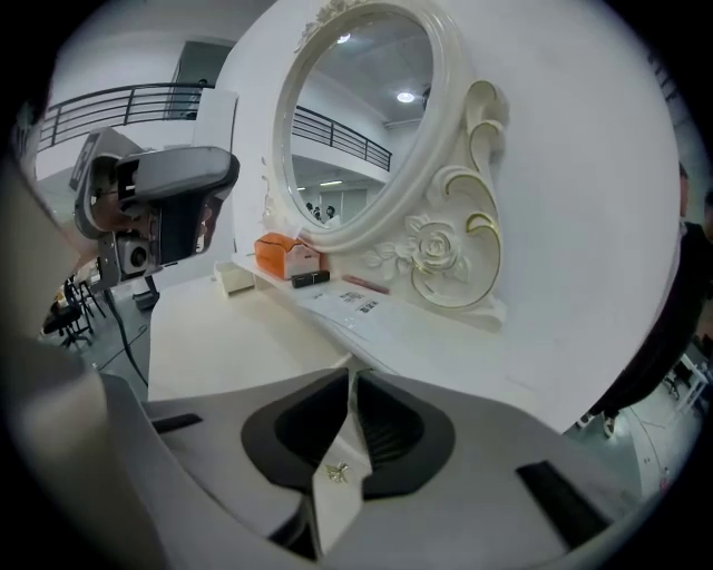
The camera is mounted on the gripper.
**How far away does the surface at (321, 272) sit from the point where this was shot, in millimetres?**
about 321 mm

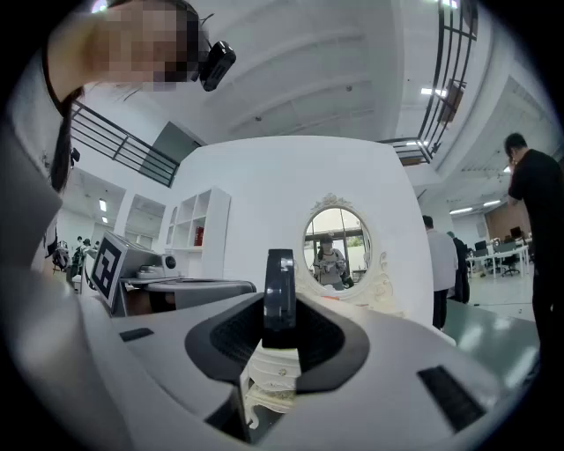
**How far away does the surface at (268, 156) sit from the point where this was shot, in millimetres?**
about 1304 mm

